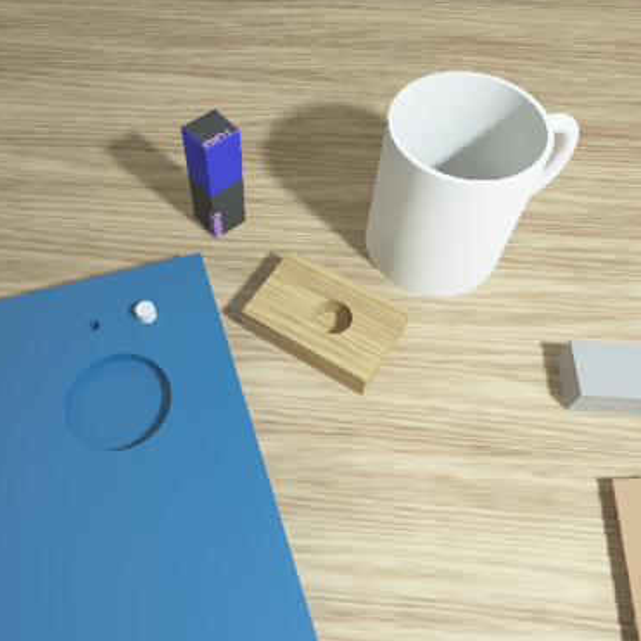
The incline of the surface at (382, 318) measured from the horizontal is 0°.
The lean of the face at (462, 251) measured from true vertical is 0°.
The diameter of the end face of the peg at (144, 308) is 1.0 cm.
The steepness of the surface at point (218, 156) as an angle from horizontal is 90°.
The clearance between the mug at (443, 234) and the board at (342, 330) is 2.3 cm.
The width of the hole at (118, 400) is 5.2 cm.
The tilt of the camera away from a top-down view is 31°.
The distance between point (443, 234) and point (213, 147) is 12.6 cm.
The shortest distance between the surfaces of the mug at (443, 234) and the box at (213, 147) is 7.5 cm.
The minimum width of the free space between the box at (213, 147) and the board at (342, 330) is 4.4 cm.
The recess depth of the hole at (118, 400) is 0.8 cm.
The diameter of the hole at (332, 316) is 2.1 cm.
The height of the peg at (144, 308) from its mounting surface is 0.7 cm.
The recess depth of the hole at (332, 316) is 1.2 cm.
